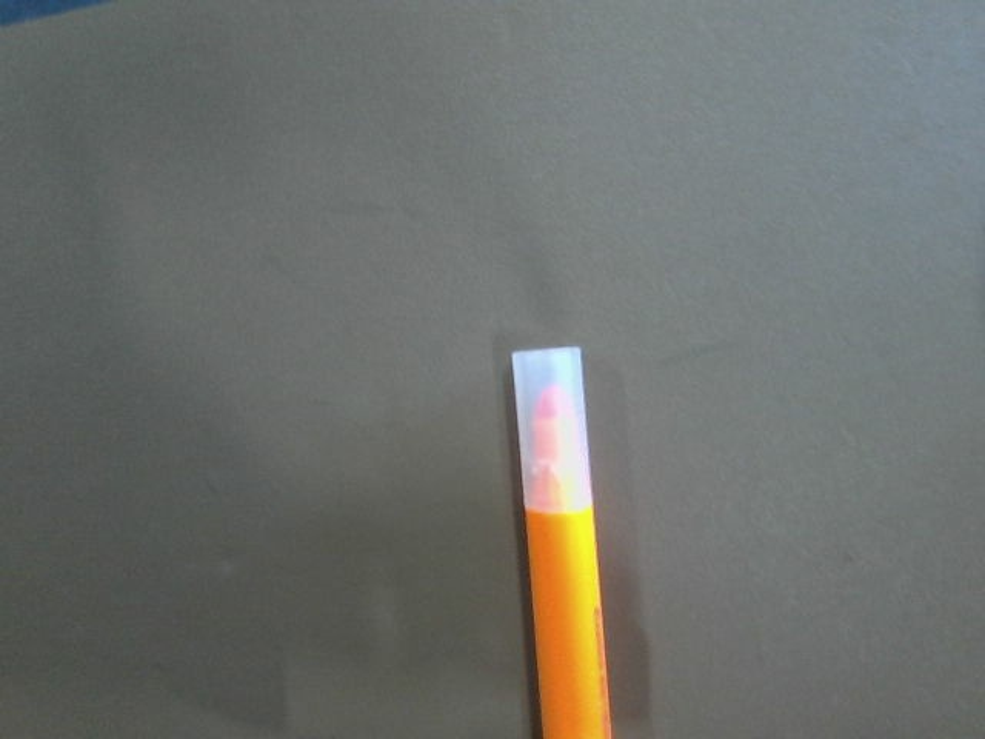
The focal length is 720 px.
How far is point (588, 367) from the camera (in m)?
0.167
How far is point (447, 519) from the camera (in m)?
0.167
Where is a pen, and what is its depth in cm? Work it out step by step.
Position in the image: (573, 685)
Opposite edges: (528, 547), (594, 542)
Apparent size = sqrt((594 - 528)^2 + (547 - 542)^2) = 66 px
Actual size ≈ 1.5 cm
Distance from the camera = focal length * actual size / apparent size = 720 * 1.5 / 66 = 16.4 cm
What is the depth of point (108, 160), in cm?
16.4
